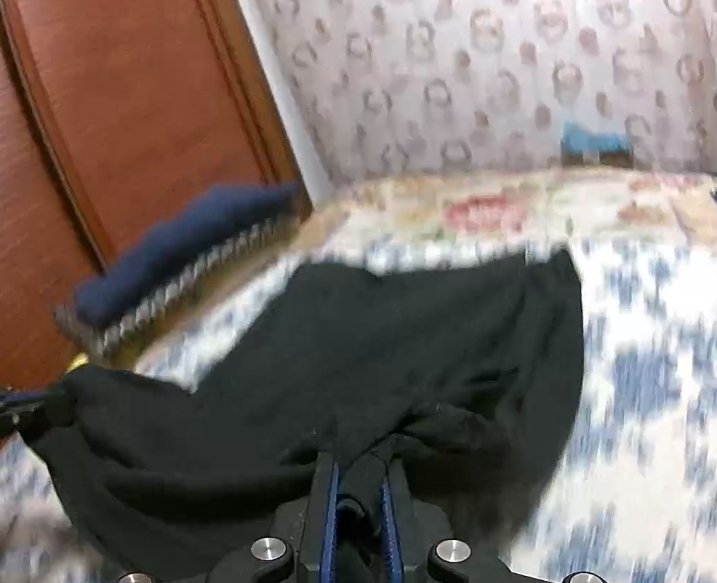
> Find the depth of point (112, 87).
About 91.0 centimeters
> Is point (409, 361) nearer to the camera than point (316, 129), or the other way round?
Point (409, 361)
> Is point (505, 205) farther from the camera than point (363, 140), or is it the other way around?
Point (363, 140)
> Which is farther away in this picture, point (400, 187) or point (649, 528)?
Point (400, 187)
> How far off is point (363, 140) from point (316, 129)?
About 27.8 centimeters
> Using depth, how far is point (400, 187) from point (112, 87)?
About 100.9 centimeters
